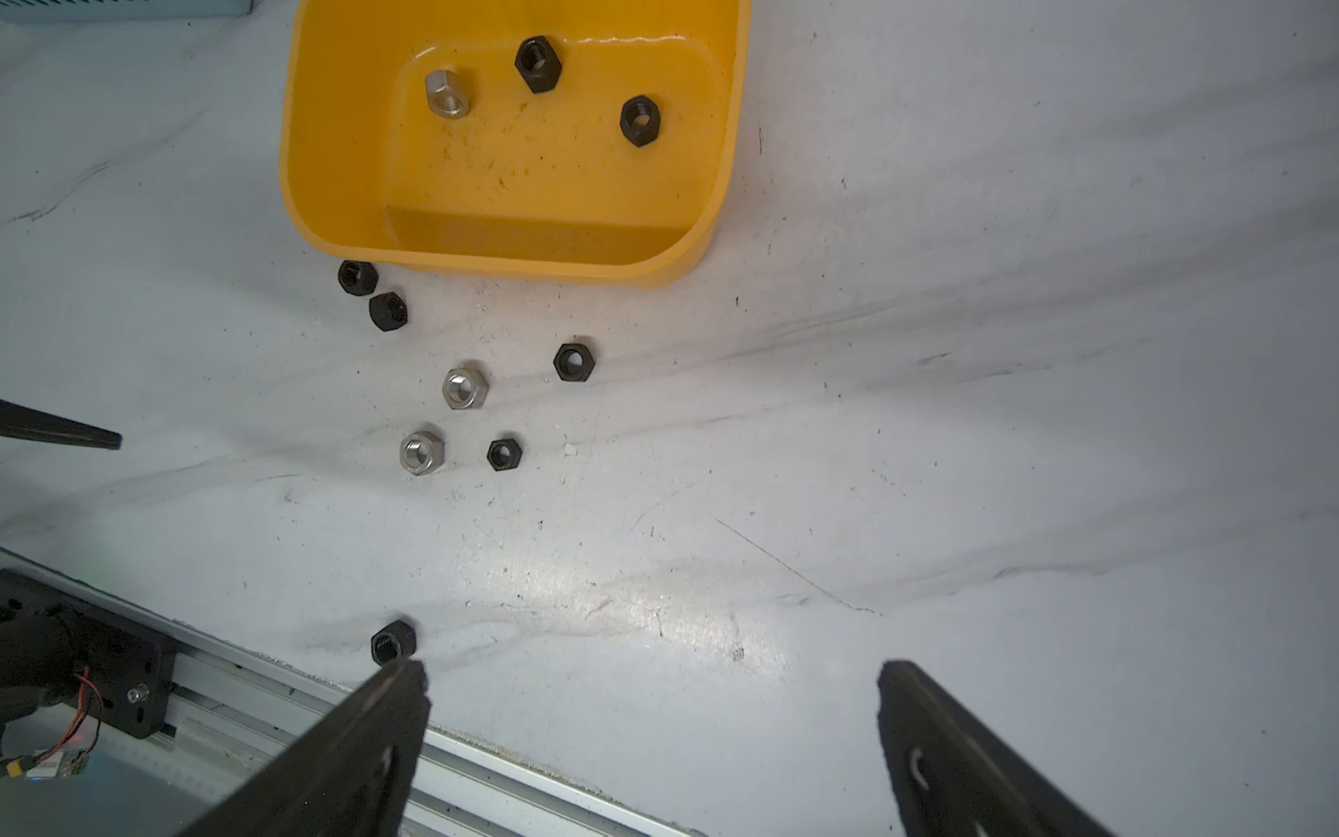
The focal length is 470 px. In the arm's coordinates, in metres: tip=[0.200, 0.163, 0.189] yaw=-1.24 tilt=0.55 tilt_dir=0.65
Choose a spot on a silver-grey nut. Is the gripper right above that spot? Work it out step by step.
Silver-grey nut: at (447, 92)
Where the gripper would land: (714, 534)
Error right in the image: about -0.160 m
Error up in the image: about 0.246 m
Image right, in the arm's axes = (cos(yaw), sin(yaw)) = (cos(-1.24), sin(-1.24)) = (0.325, -0.946)
Image up, in the arm's axes = (-sin(yaw), cos(yaw)) = (0.946, 0.325)
Move = error right * image right + error up * image up = -0.160 * (0.325, -0.946) + 0.246 * (0.946, 0.325) = (0.181, 0.231) m
Goal = tip + move = (0.200, 0.163) + (0.181, 0.231) = (0.381, 0.394) m
Length of the move = sqrt(0.181^2 + 0.231^2) = 0.293 m
Lined up (within 0.02 m)? 0.293 >= 0.02, so no
